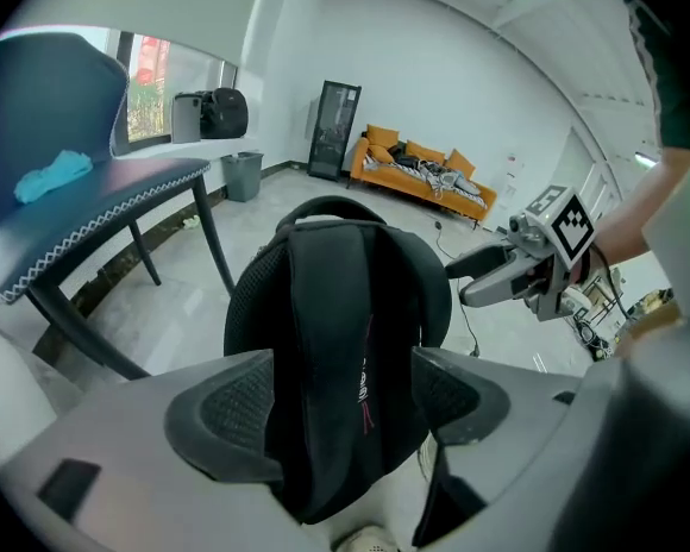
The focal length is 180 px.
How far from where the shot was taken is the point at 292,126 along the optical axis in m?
1.854

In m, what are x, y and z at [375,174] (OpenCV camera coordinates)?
(0.332, -1.101, 1.756)

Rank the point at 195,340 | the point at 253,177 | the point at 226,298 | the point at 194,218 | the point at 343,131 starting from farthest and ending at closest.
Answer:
1. the point at 343,131
2. the point at 253,177
3. the point at 194,218
4. the point at 226,298
5. the point at 195,340

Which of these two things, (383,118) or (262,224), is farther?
(383,118)

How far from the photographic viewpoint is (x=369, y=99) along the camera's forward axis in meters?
1.684

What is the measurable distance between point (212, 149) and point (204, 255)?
66.3 cm

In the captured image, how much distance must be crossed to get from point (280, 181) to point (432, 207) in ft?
6.652

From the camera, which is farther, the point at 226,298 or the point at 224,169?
the point at 224,169

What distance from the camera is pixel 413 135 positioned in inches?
77.10

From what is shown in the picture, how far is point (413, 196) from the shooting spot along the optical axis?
2207mm

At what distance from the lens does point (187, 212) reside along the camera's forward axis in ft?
2.488

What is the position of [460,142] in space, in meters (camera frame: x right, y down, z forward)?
(1.698, -1.908, 1.926)

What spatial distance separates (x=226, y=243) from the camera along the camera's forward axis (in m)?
0.775

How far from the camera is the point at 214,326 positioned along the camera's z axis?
0.487m

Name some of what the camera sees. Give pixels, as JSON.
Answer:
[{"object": "dark blue chair", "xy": [48, 105]}, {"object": "crumpled teal cloth", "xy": [54, 177]}, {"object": "broad black shoulder strap", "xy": [327, 355]}]

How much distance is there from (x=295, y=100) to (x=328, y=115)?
0.583 meters

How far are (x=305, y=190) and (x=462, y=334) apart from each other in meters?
1.639

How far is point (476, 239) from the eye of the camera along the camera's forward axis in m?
1.867
